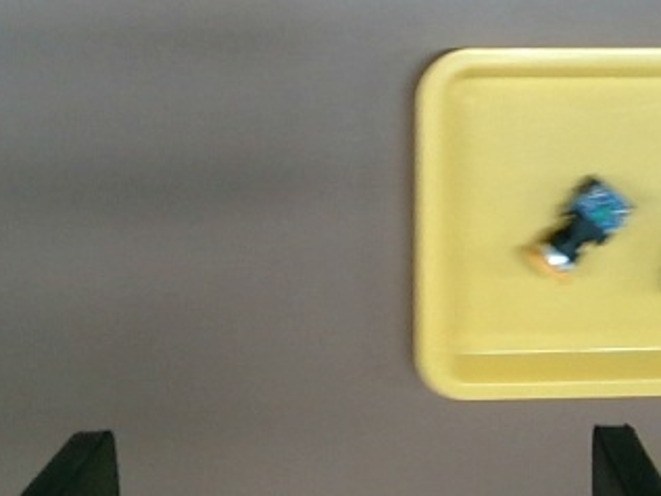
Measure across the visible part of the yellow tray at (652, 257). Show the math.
Actual size ≈ 26.0 cm
Edge pixels: (652, 51), (652, 392)
Size in pixels = 392 − 51 = 341 px
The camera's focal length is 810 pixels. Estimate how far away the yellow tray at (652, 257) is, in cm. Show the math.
Distance = focal length × actual size / size in pixels = 810 × 26.0 / 341 = 61.8 cm
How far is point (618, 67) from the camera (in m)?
0.574
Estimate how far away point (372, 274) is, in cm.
61.4
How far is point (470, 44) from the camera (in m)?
0.580
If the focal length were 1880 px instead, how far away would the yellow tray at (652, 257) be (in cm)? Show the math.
Distance = focal length × actual size / size in pixels = 1880 × 26.0 / 341 = 143.3 cm
